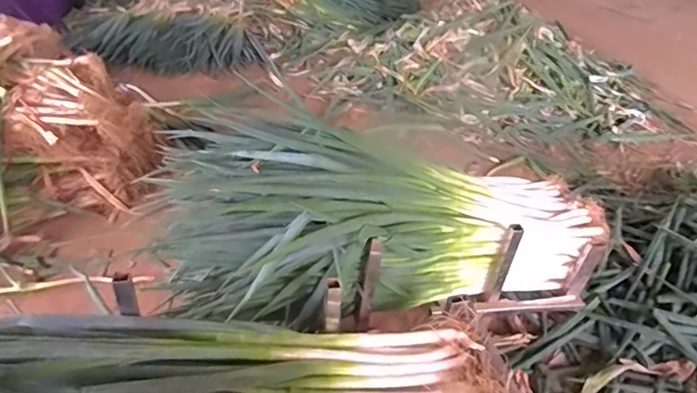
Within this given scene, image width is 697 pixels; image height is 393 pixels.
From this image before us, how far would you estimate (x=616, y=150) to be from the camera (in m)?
1.919

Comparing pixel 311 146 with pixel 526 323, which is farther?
pixel 526 323

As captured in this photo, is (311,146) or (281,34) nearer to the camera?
(311,146)

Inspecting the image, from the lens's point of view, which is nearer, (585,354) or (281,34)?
(585,354)

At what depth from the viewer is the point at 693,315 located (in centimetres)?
118.6

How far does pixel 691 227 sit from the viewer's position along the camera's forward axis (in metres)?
1.359

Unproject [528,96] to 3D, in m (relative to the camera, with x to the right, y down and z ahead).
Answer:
(0.765, -0.422, 2.098)

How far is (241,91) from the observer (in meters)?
2.213

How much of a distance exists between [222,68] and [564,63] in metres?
1.549

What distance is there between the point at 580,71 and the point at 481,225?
1.518 meters

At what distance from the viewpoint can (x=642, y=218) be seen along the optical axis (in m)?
1.460

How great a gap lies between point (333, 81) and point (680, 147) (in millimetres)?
1466

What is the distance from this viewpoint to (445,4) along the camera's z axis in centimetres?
231.1

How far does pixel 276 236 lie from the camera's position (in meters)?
0.889

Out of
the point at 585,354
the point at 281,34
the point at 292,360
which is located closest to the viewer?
the point at 292,360

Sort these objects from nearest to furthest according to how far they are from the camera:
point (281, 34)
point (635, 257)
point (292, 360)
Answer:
point (292, 360) → point (635, 257) → point (281, 34)

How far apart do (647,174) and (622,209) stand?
16.27 inches

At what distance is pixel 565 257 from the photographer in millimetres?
1124

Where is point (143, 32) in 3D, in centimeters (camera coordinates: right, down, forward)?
(-99.2, -79.1, 239.5)

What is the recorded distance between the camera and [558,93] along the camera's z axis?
211.5 cm

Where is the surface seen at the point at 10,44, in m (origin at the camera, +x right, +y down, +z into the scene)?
(-1.009, -0.452, 1.477)

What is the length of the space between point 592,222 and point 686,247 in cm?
43.9

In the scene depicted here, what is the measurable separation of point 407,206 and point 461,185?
19.4 centimetres
